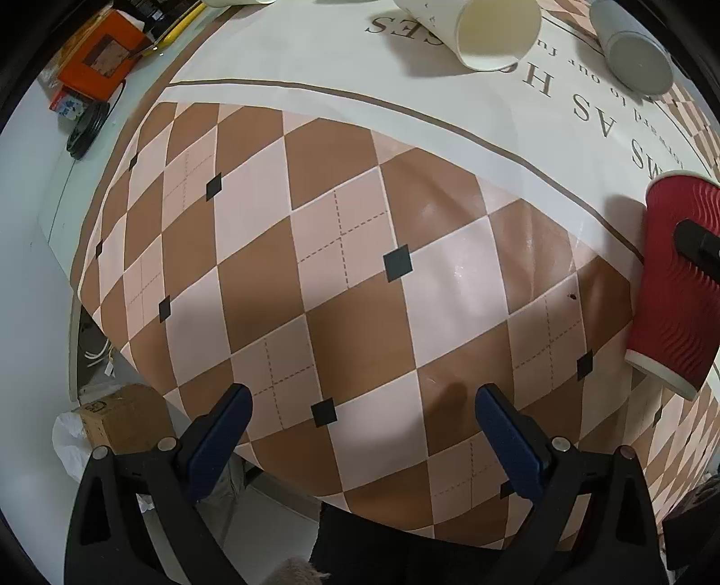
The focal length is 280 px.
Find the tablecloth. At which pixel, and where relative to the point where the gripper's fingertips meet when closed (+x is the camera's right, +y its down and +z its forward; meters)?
(351, 251), offset (-0.005, -0.059, -0.002)

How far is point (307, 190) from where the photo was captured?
0.431 feet

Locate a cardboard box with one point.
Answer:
(121, 418)

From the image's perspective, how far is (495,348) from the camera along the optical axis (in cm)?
12.1

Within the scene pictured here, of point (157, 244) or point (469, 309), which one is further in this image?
point (157, 244)

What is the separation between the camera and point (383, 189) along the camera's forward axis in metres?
0.13

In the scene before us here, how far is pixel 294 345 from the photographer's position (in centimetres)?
13.1

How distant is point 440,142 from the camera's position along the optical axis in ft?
0.41

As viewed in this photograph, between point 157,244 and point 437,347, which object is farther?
point 157,244

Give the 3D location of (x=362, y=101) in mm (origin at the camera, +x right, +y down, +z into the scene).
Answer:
(0, -116, 128)

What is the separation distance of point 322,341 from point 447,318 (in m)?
0.06

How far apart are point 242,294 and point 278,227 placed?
4.0 cm

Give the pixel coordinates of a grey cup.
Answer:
[635, 49]

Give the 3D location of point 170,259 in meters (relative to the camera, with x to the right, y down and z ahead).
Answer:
(-0.121, -0.027, 0.142)

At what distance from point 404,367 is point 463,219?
7.6 cm

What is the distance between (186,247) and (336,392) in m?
0.12

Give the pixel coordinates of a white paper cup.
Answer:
(490,32)

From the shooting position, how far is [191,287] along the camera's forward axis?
139 millimetres

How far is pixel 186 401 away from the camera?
0.466 ft

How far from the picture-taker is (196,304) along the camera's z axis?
13.8 cm
